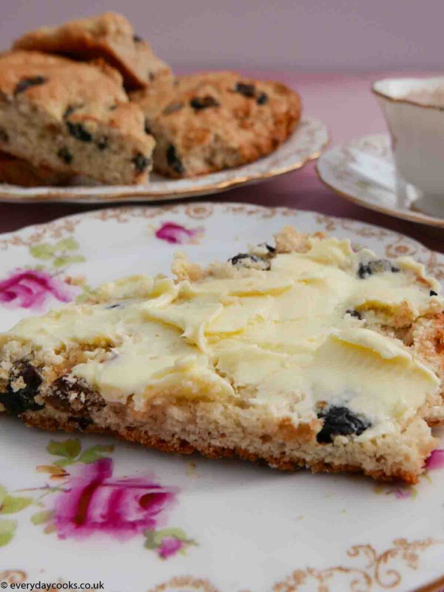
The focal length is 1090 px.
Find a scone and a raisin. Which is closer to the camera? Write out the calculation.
Scone: at (215, 121), depth ≈ 42.0 cm
Raisin: at (73, 398), depth ≈ 24.8 cm
Depths: 24.8 < 42.0
Answer: raisin
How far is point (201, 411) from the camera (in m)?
0.24
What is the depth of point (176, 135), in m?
0.41
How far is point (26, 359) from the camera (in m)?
0.26
